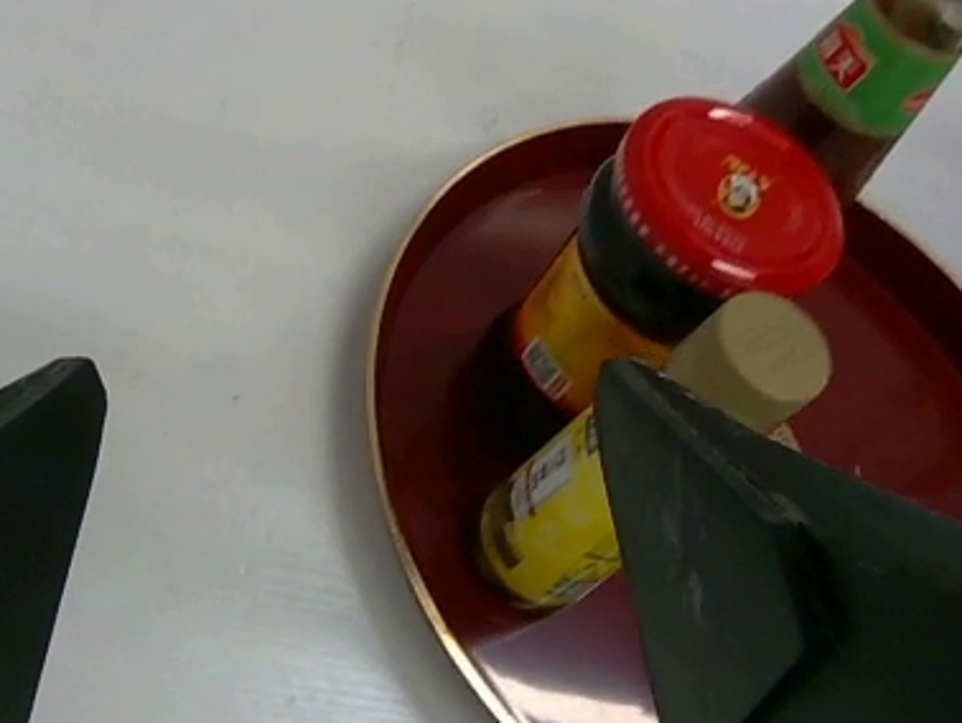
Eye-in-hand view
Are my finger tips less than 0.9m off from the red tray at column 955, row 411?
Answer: yes
